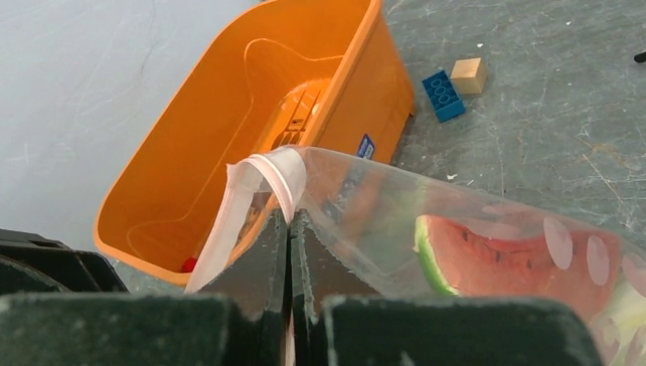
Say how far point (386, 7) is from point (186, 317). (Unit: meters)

Around 0.759 m.

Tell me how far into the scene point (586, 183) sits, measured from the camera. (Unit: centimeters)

Around 39.7 cm.

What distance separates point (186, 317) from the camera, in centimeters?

Around 3.3 cm.

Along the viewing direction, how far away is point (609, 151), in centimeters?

Around 40.2 cm.

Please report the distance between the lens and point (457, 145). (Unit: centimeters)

Around 49.2 cm.

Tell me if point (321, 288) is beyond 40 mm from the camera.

Yes.

